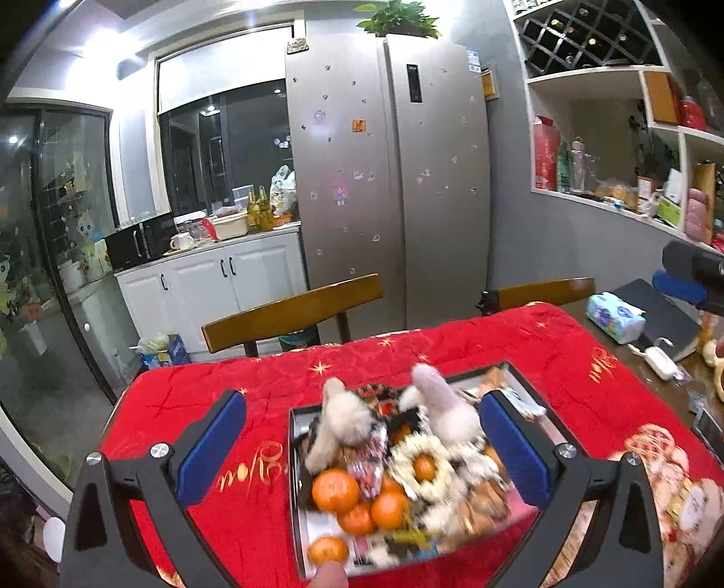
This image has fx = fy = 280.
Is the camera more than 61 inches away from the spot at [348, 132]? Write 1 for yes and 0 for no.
0
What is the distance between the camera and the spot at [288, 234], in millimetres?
1492
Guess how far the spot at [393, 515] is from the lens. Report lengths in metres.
0.187
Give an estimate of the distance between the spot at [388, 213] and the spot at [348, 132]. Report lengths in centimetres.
39.1
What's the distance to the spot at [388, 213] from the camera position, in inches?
44.7
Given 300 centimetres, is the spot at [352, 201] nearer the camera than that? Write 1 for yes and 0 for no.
1
